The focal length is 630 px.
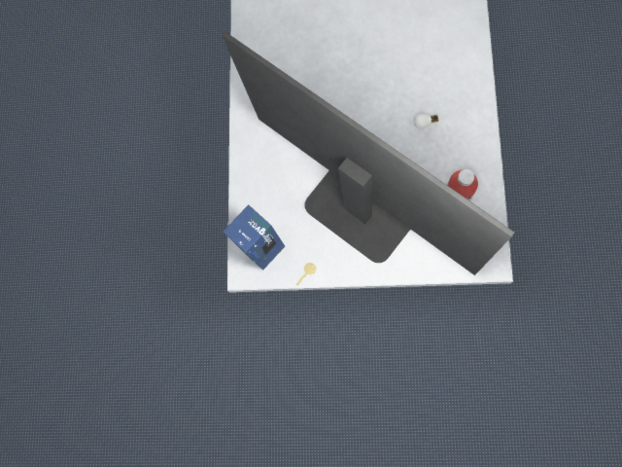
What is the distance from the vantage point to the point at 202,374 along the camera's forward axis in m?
2.128

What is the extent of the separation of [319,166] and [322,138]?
11.29 inches

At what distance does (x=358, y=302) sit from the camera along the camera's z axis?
6.995 feet

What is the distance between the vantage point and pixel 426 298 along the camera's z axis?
6.933ft

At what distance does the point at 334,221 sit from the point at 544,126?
1.195m

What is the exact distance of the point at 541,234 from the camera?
2.124 meters

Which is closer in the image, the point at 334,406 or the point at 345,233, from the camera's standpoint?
the point at 345,233

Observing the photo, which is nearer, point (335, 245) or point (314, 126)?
point (314, 126)

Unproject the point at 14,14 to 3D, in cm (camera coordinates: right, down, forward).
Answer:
(-118.9, -87.8, 252.8)

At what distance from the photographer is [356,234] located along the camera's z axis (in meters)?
1.347

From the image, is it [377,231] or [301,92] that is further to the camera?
[377,231]

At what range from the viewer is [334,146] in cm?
110.2

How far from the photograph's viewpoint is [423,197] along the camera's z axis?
3.292ft

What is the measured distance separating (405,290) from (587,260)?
1.987 ft

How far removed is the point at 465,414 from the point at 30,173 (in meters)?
1.770

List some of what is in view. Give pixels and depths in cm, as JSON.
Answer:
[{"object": "monitor", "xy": [365, 175], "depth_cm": 109.3}, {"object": "bulb", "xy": [425, 121], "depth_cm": 136.9}, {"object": "box", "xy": [255, 236], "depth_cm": 117.7}]

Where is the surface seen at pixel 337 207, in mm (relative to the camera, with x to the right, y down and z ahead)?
(58, -56, 1365)

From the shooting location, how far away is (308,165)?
1404 mm
